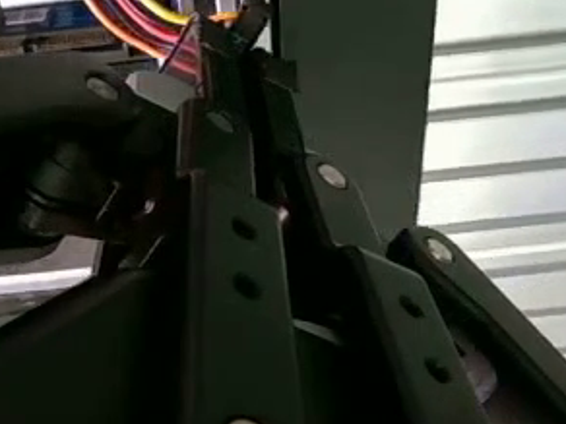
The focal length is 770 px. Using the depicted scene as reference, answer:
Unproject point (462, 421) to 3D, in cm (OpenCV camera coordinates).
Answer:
(1.8, 2.1, 8.4)

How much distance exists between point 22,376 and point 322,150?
13.9 cm

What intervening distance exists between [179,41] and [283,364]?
9.4 centimetres

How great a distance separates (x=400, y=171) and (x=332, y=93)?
31 mm

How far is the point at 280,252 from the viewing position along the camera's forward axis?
0.309ft

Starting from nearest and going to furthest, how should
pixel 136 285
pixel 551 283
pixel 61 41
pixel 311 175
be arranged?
1. pixel 136 285
2. pixel 311 175
3. pixel 61 41
4. pixel 551 283

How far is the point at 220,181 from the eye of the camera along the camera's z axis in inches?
4.11

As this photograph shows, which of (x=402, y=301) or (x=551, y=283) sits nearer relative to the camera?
(x=402, y=301)

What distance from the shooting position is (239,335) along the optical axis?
0.08m

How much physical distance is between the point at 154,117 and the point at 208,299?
0.05 metres

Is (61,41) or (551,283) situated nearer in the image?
(61,41)

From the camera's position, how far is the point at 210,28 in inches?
5.96

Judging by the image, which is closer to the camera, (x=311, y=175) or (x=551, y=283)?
(x=311, y=175)

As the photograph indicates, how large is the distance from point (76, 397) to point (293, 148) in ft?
0.24

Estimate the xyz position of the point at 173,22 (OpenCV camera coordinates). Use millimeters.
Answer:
(-23, -40, 159)

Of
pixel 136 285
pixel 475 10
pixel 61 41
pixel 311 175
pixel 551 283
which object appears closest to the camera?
pixel 136 285

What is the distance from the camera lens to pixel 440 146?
0.43 m

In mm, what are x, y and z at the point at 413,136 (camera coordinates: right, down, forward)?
(33, -20, 200)

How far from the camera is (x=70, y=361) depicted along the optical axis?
72 millimetres

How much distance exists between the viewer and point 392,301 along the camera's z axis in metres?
0.10

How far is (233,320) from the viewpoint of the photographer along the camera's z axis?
0.257 ft

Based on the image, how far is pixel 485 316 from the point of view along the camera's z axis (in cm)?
11.5
